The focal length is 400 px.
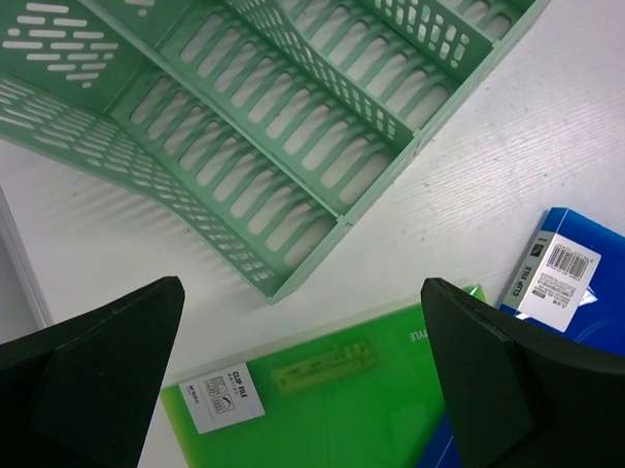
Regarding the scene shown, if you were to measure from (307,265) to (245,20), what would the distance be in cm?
24.2

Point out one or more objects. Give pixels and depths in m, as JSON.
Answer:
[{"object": "green file", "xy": [335, 411], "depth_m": 0.360}, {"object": "rack", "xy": [284, 124], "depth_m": 0.379}]

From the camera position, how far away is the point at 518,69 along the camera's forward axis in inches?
13.70

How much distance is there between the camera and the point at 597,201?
335 millimetres

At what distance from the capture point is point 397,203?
362mm

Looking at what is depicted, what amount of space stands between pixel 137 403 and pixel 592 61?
415 mm

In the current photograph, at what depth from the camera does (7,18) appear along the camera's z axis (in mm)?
269

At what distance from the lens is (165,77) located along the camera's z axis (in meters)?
0.397

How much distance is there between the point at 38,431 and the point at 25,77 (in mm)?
319

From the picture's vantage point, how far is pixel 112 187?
0.407 meters

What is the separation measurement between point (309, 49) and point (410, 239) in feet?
0.584

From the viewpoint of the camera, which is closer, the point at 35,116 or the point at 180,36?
the point at 35,116

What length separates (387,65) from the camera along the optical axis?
364 mm

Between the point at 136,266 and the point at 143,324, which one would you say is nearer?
the point at 143,324

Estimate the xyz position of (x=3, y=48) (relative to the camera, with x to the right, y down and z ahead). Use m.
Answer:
(-0.211, -0.127, 0.277)

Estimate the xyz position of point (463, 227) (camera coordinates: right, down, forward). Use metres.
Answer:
(0.133, -0.005, 0.352)

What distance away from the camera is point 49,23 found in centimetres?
29.3

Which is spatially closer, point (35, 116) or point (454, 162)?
point (35, 116)
